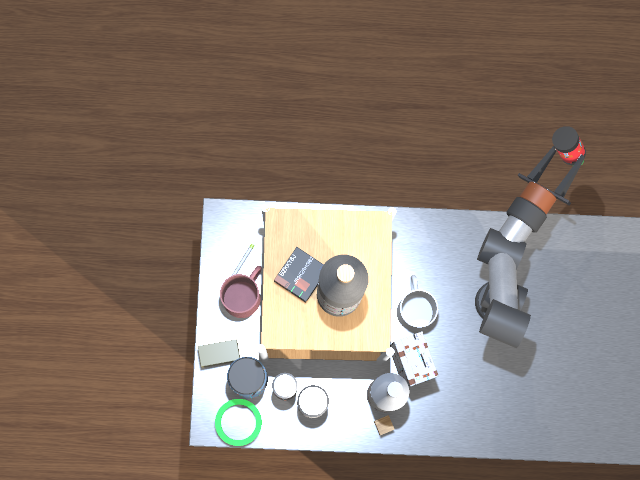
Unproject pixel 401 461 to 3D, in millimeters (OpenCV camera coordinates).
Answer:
(226, 615, 3443)

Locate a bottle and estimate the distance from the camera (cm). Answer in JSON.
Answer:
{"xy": [568, 144], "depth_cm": 248.0}

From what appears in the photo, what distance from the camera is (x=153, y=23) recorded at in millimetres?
3630

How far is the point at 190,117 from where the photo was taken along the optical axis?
11.770 feet

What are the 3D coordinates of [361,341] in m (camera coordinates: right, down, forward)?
(0.081, 0.198, 2.415)

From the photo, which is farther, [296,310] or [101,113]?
[101,113]

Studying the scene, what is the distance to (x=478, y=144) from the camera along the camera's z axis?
11.786 ft

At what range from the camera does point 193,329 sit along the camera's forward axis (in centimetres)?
349.0

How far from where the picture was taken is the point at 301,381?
269.0 centimetres

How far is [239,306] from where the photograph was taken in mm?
2709

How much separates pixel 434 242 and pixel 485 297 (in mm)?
213

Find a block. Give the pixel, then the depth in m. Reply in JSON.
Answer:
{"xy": [218, 353], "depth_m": 2.647}

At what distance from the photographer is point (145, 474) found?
134.76 inches

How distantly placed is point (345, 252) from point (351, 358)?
33.6 cm

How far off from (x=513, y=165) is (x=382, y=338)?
51.63 inches

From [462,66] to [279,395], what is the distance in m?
1.45

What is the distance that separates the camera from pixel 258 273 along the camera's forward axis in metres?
2.69

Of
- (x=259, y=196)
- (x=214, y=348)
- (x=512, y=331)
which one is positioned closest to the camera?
(x=512, y=331)

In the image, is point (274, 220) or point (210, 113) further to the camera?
point (210, 113)
